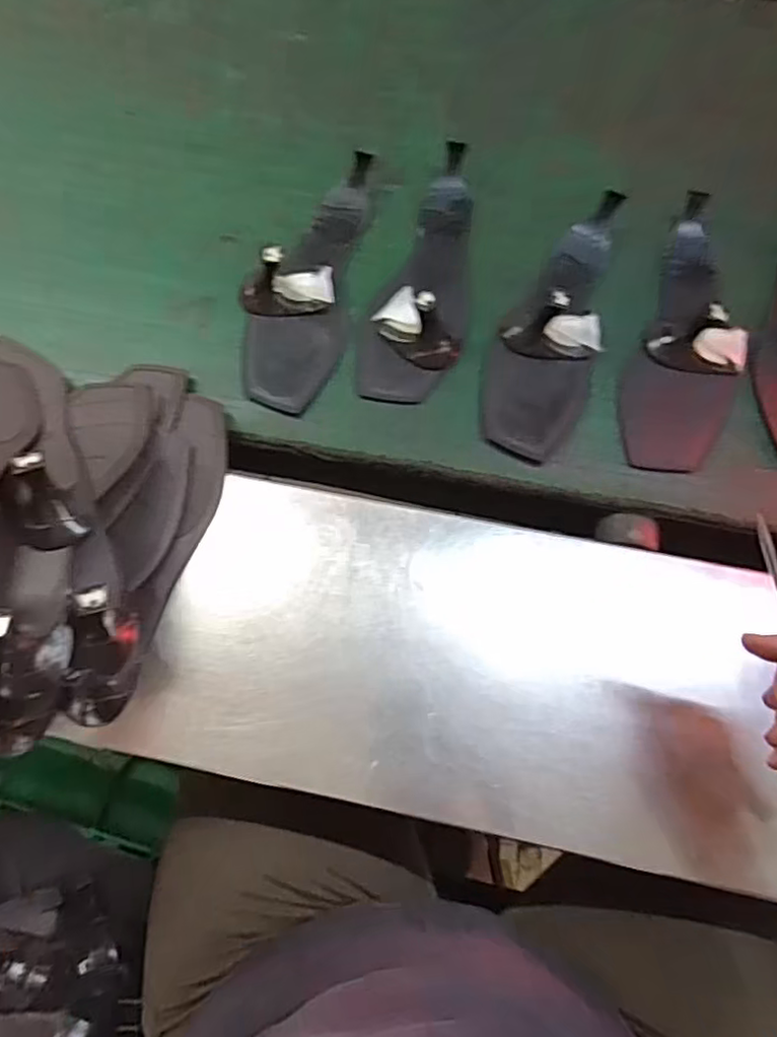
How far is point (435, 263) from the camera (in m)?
0.497
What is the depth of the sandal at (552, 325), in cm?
49.6
